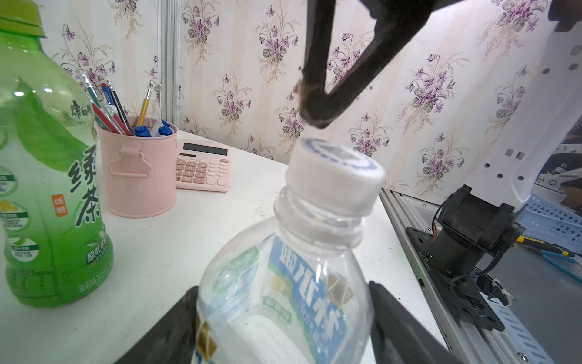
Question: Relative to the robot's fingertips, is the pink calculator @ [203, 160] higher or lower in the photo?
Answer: higher

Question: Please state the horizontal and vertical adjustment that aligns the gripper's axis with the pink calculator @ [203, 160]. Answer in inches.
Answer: left by 7.4 inches, down by 3.2 inches

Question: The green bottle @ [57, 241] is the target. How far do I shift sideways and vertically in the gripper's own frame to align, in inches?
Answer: left by 7.1 inches, down by 1.0 inches

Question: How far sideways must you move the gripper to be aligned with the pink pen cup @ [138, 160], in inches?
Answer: left by 7.5 inches

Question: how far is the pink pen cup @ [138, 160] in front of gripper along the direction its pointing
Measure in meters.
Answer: 0.180 meters

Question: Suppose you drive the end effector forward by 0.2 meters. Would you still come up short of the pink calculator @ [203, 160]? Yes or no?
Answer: yes

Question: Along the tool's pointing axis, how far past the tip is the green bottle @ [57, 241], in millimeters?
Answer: 60 millimeters

